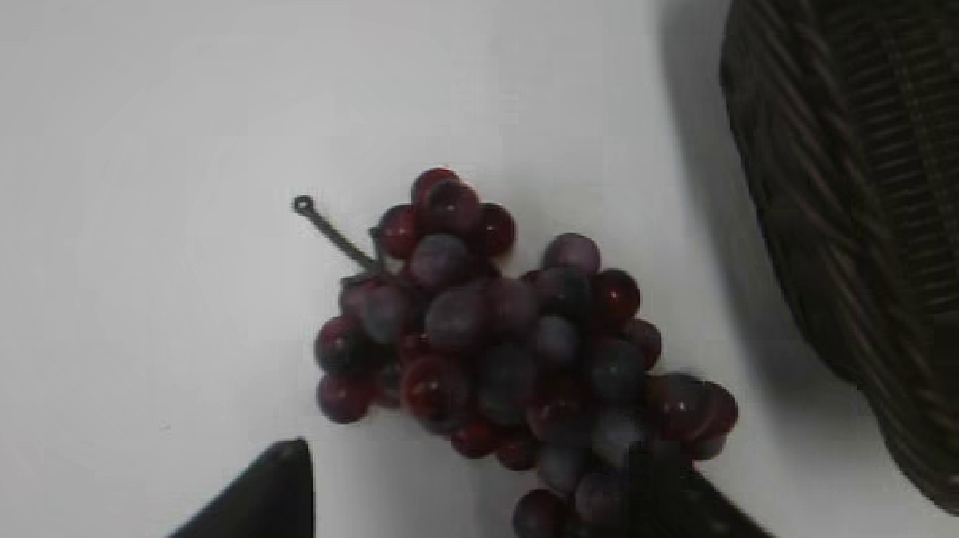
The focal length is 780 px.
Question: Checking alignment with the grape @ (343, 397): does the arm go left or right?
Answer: left

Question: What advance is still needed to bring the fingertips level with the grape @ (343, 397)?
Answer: It's 3.8in.

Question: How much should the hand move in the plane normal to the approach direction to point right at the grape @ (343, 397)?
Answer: Go 1.4in left and 1.3in down.

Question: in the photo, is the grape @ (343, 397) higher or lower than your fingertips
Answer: In the photo, the grape @ (343, 397) appears higher than the fingertips.

